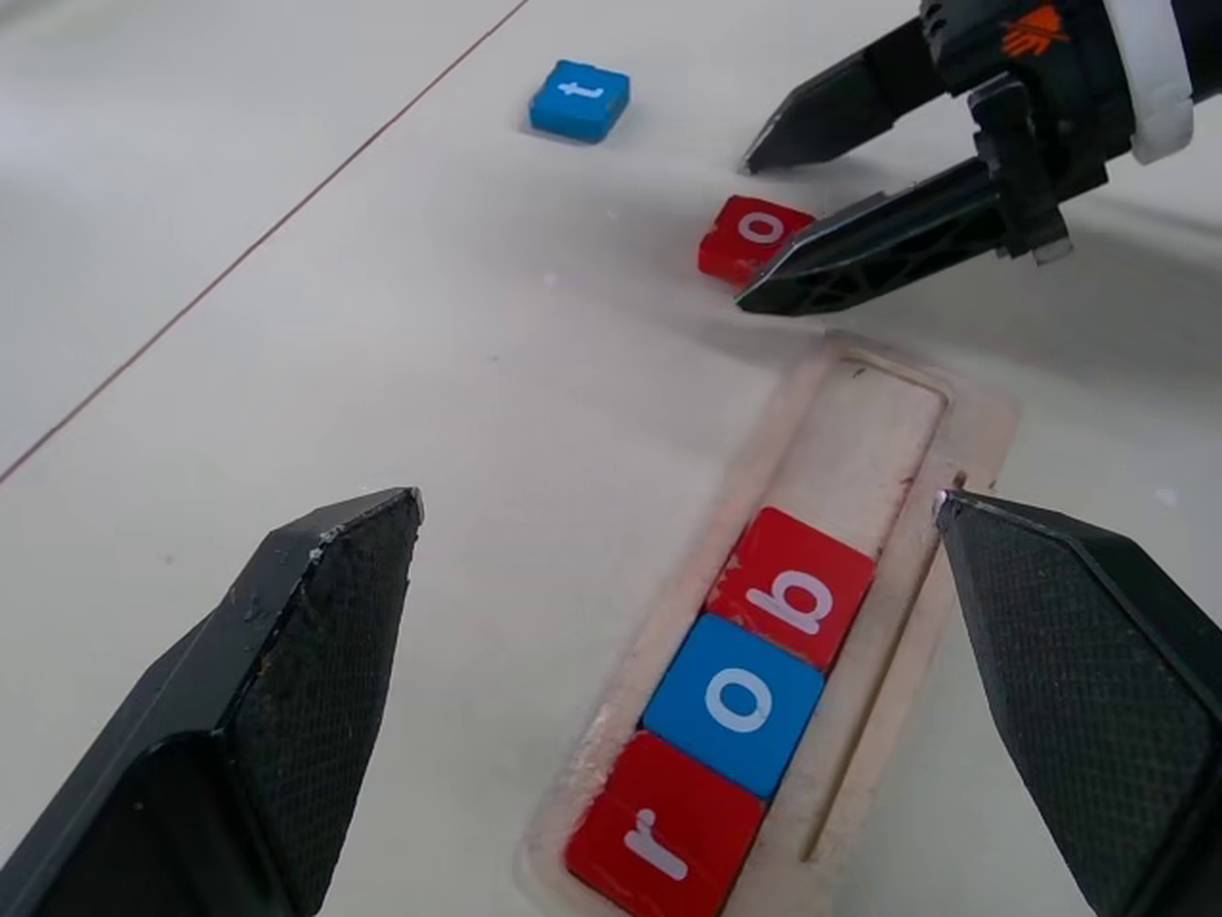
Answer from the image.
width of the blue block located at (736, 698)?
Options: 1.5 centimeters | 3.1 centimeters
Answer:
3.1 centimeters
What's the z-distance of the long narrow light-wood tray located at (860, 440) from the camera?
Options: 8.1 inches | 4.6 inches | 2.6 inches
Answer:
8.1 inches
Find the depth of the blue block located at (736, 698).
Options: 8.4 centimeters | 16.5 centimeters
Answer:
16.5 centimeters
